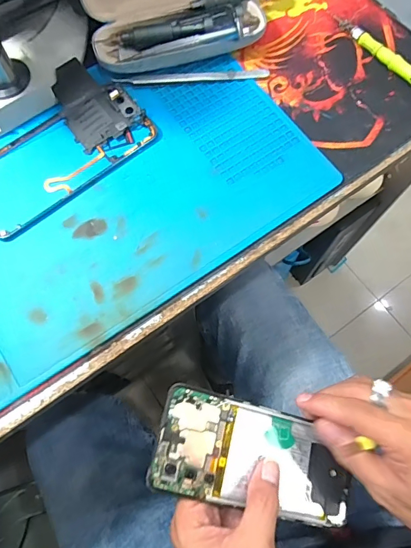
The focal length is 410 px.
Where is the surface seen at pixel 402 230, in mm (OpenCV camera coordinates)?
(545, -120, 1120)

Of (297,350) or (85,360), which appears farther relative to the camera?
(297,350)

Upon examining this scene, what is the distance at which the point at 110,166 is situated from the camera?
1.148 ft

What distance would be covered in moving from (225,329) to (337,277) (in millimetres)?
652

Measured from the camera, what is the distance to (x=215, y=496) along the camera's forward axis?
0.941 ft

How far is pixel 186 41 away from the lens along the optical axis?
363 millimetres

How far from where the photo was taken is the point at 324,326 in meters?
1.045

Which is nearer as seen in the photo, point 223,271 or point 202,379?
point 223,271

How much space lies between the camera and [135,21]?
38.5 centimetres

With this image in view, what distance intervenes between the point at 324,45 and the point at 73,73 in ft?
0.791

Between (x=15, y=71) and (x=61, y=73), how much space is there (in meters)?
0.040

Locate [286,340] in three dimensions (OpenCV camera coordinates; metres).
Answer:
(0.092, 0.076, 0.460)

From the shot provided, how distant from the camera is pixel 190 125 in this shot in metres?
0.366

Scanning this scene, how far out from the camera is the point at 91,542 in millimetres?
433

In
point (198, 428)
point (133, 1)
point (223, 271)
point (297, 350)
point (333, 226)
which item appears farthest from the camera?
point (333, 226)

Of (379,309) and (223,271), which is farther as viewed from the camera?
(379,309)

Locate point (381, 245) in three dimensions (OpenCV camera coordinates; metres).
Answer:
(0.472, -0.076, 1.090)

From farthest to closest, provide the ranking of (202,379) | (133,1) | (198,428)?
(202,379)
(133,1)
(198,428)

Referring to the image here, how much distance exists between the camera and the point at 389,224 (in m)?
1.110

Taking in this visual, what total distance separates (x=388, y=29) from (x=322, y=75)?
88mm

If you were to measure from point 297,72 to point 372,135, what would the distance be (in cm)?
9.4

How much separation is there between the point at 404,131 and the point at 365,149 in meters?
0.040

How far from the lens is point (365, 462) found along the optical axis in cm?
27.4
